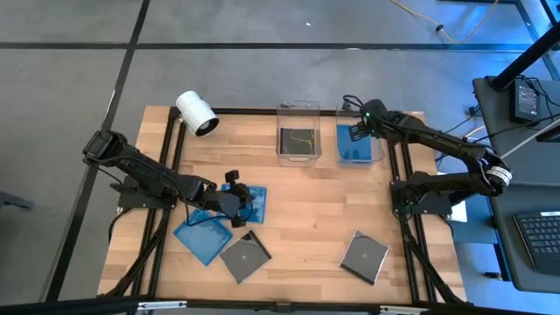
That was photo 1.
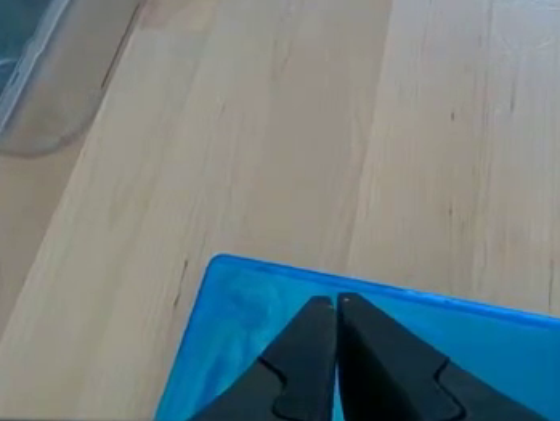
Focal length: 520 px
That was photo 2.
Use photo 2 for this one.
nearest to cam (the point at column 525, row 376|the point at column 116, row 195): The point at column 525, row 376.
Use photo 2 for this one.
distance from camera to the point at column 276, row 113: 24.7 cm.
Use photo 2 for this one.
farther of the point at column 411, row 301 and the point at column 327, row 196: The point at column 327, row 196.
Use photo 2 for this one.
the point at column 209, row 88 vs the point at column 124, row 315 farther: The point at column 209, row 88.
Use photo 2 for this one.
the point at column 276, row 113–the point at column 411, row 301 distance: 11.1 cm.
